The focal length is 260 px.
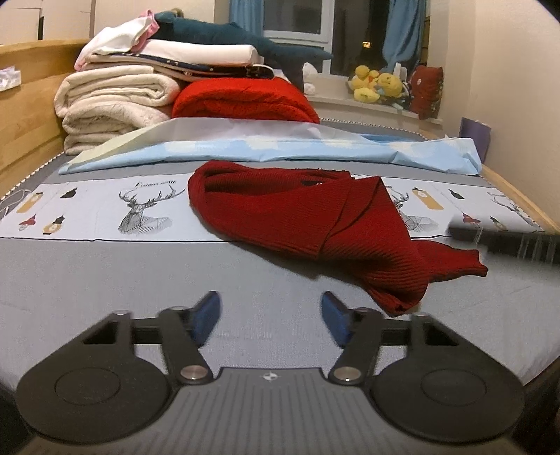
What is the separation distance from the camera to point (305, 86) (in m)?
1.307

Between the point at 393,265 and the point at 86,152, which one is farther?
the point at 86,152

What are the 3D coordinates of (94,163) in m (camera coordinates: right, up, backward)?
(-0.629, 0.255, -0.734)

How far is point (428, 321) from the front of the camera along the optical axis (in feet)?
0.269

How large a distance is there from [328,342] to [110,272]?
14.10 inches

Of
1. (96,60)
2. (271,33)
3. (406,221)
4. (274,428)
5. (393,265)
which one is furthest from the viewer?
(271,33)

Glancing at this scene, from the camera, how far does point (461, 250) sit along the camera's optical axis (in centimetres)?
44.1

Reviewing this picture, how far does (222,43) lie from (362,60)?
1534mm

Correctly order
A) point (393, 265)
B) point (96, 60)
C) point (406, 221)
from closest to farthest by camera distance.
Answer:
1. point (393, 265)
2. point (406, 221)
3. point (96, 60)

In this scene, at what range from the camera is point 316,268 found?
41.3cm

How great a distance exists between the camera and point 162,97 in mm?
844

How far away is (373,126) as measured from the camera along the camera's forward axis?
133.8 cm

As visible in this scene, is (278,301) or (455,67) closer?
(278,301)

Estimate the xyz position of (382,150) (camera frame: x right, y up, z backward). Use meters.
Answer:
(0.408, 0.321, -0.883)

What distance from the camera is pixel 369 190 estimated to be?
446 mm

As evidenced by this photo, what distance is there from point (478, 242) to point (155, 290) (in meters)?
0.682

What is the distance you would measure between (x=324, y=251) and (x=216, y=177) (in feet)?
1.033

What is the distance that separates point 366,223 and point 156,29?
1.156 m

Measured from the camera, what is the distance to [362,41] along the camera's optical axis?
171.7 centimetres

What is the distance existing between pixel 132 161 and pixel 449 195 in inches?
41.00

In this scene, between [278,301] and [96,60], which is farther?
[96,60]

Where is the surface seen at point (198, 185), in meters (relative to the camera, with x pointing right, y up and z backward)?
(-0.162, 0.109, -0.542)

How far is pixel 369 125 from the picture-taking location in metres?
1.377
